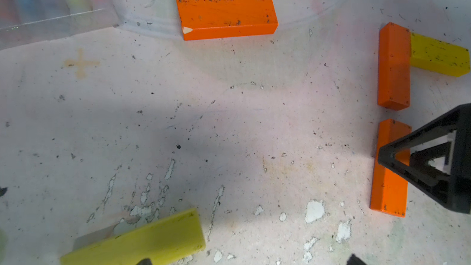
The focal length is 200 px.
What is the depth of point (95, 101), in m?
0.156
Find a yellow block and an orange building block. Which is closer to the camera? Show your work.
Yellow block: at (170, 238), depth ≈ 14.3 cm
Orange building block: at (393, 98), depth ≈ 20.9 cm
Compare the depths: 14.3 < 20.9
Answer: yellow block
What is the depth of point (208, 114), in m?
0.175
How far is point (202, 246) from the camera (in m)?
0.147
